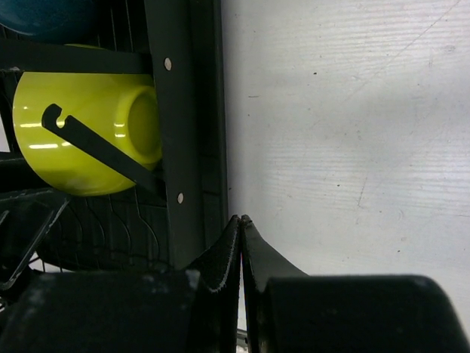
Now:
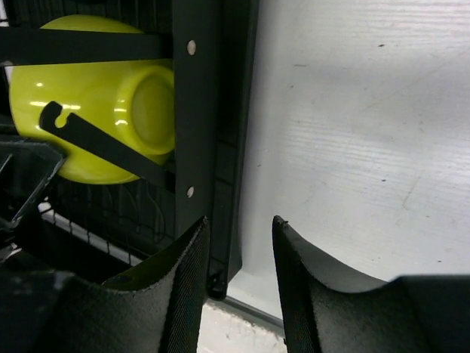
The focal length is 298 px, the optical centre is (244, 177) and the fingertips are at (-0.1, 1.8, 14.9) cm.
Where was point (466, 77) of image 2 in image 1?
[384, 91]
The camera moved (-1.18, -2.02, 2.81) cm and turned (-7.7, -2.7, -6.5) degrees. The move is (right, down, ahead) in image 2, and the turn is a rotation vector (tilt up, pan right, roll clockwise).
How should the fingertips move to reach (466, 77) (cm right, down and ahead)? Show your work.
In image 1: (384, 91)
Lens distortion: small
Without the rotation = (384, 91) rotated by (7.7, 2.7, 6.5) degrees = (421, 62)
Shift in x = 421 − 466 = -45 px
Pixels from centre = 421 − 244 = 177 px
Depth = (focal length × move right − pixels from centre × move ahead) / shift = (298 × (-1.18) − 177 × 2.81) / (-45) = (-351.64 − 497.37) / (-45) = -849.01 / (-45) = 18.9 cm
Right of the camera ≈ 14.3 cm
Down from the camera ≈ -6.5 cm
Offset = (right, down, depth) − fingertips = (14.3, -6.5, 18.9) − (-0.1, 1.8, 14.9) = (14.4, -8.3, 4.0) cm
Between the fingers? no
